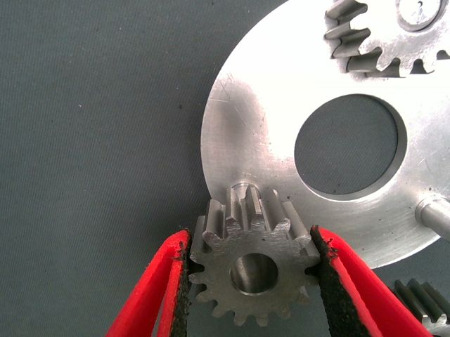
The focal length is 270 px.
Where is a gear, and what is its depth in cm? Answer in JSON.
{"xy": [254, 247], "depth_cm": 8.0}
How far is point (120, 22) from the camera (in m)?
0.118
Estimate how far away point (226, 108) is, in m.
0.121
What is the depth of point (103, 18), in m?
0.118
